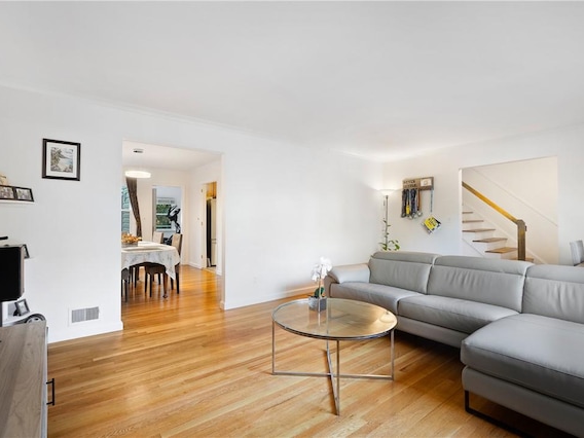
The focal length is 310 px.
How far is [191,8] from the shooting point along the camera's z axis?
181cm

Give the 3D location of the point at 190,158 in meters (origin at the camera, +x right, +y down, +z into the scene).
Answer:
(-2.11, -1.25, 6.30)

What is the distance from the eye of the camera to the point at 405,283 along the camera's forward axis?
137 inches

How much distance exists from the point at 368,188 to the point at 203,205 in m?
3.88

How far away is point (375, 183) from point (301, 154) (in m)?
2.02

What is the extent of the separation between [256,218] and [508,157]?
3.79 m

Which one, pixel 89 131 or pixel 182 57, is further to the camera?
pixel 89 131

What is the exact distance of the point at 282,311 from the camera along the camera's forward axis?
2643 millimetres

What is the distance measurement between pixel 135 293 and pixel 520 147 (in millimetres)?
6245

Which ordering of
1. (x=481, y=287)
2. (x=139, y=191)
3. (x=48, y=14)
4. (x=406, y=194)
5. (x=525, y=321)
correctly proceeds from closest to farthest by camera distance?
(x=48, y=14) < (x=525, y=321) < (x=481, y=287) < (x=406, y=194) < (x=139, y=191)

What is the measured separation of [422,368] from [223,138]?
342cm

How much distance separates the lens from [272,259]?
4.69m

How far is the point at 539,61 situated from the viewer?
2.50 m

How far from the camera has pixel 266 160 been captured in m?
4.62

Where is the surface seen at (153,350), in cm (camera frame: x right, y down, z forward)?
(-128, 121, 279)

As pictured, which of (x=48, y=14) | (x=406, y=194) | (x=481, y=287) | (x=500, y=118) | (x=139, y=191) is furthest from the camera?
(x=139, y=191)

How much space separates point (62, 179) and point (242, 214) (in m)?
2.12

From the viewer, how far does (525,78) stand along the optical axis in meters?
2.81

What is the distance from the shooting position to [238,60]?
2.39 m

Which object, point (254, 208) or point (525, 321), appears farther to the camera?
point (254, 208)

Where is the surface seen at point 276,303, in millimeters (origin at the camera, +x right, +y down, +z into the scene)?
(-241, 1235, 4490)

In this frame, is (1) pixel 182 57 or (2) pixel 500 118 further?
(2) pixel 500 118

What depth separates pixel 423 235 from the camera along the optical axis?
575 centimetres
